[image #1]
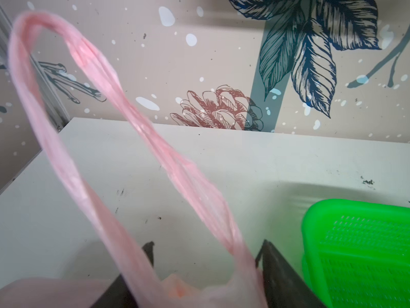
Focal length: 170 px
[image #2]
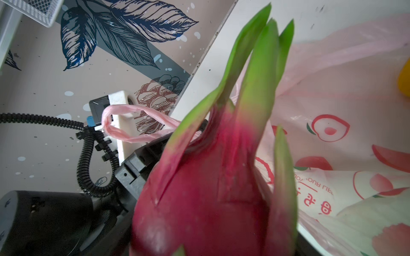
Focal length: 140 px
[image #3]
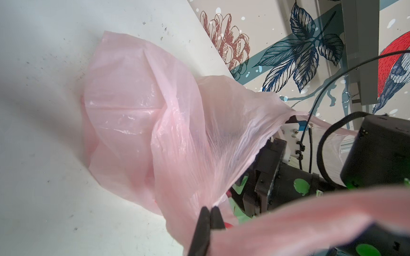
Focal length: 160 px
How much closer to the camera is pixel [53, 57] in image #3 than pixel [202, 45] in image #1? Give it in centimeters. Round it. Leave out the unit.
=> 22
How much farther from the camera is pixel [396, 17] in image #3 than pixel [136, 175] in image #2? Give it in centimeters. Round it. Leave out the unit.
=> 31
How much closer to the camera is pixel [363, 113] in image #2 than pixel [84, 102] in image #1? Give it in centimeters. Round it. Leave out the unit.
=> 27
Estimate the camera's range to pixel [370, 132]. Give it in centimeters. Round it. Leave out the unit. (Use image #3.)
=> 12
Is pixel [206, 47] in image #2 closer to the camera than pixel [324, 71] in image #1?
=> No
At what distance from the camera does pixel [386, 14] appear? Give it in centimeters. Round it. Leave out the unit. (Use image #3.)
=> 45
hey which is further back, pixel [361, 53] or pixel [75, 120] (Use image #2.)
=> pixel [75, 120]
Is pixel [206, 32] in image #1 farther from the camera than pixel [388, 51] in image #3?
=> No
